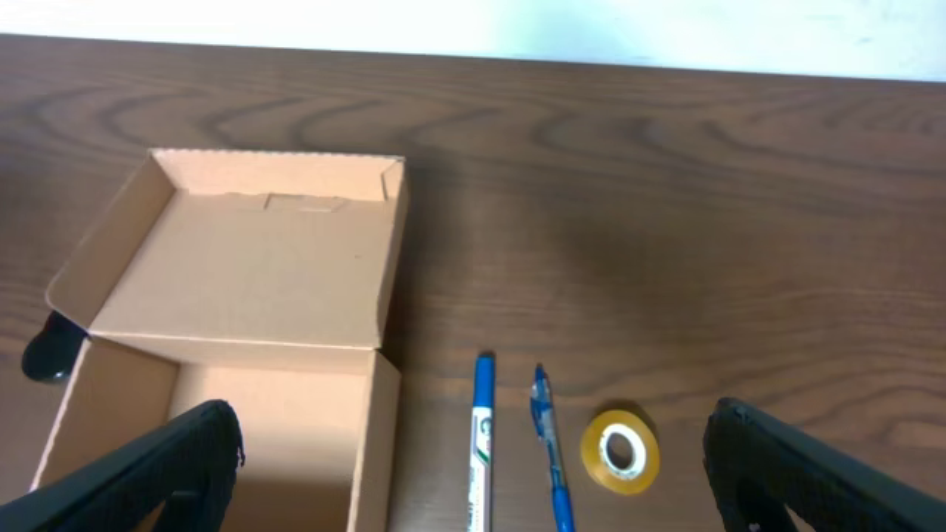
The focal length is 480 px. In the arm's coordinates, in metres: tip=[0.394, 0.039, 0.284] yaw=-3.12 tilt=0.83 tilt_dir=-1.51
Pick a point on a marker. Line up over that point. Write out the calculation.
Marker: at (484, 383)
Spot straight below the gripper: (482, 458)
Gap right in the image: about 0.001 m
Gap up in the image: about 0.055 m
Image right, in the arm's axes = (cos(yaw), sin(yaw)) = (cos(-3.12), sin(-3.12)) = (-1.000, -0.022)
Image up, in the arm's axes = (-sin(yaw), cos(yaw)) = (0.022, -1.000)
Move = gap right * image right + gap up * image up = 0.001 * (-1.000, -0.022) + 0.055 * (0.022, -1.000) = (0.000, -0.055) m
New position = tip + move = (0.394, 0.039) + (0.000, -0.055) = (0.394, -0.016) m
Distance to move = sqrt(0.000^2 + (-0.055)^2) = 0.055 m
Already lined up (within 0.02 m)? 0.055 >= 0.02, so no
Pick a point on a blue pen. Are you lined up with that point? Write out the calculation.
Blue pen: at (543, 414)
Spot straight below the gripper: (482, 458)
Gap right in the image: about 0.047 m
Gap up in the image: about 0.033 m
Image right, in the arm's axes = (cos(yaw), sin(yaw)) = (cos(-3.12), sin(-3.12)) = (-1.000, -0.022)
Image up, in the arm's axes = (-sin(yaw), cos(yaw)) = (0.022, -1.000)
Move = gap right * image right + gap up * image up = 0.047 * (-1.000, -0.022) + 0.033 * (0.022, -1.000) = (-0.046, -0.034) m
New position = tip + move = (0.394, 0.039) + (-0.046, -0.034) = (0.348, 0.005) m
Distance to move = sqrt((-0.046)^2 + (-0.034)^2) = 0.057 m
Lined up (within 0.02 m)? 0.057 >= 0.02, so no
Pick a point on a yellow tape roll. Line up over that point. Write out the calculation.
Yellow tape roll: at (628, 479)
Spot straight below the gripper: (482, 458)
Gap right in the image: about 0.105 m
Gap up in the image: about -0.012 m
Image right, in the arm's axes = (cos(yaw), sin(yaw)) = (cos(-3.12), sin(-3.12)) = (-1.000, -0.022)
Image up, in the arm's axes = (-sin(yaw), cos(yaw)) = (0.022, -1.000)
Move = gap right * image right + gap up * image up = 0.105 * (-1.000, -0.022) + (-0.012) * (0.022, -1.000) = (-0.105, 0.010) m
New position = tip + move = (0.394, 0.039) + (-0.105, 0.010) = (0.289, 0.049) m
Distance to move = sqrt((-0.105)^2 + 0.010^2) = 0.105 m
Already lined up (within 0.02 m)? 0.105 >= 0.02, so no
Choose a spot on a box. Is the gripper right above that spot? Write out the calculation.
Box: at (222, 282)
Spot straight below the gripper: (482, 458)
Gap right in the image: about -0.180 m
Gap up in the image: about 0.110 m
Image right, in the arm's axes = (cos(yaw), sin(yaw)) = (cos(-3.12), sin(-3.12)) = (-1.000, -0.022)
Image up, in the arm's axes = (-sin(yaw), cos(yaw)) = (0.022, -1.000)
Move = gap right * image right + gap up * image up = -0.180 * (-1.000, -0.022) + 0.110 * (0.022, -1.000) = (0.182, -0.106) m
New position = tip + move = (0.394, 0.039) + (0.182, -0.106) = (0.576, -0.067) m
Distance to move = sqrt(0.182^2 + (-0.106)^2) = 0.211 m
Lined up (within 0.02 m)? 0.211 >= 0.02, so no
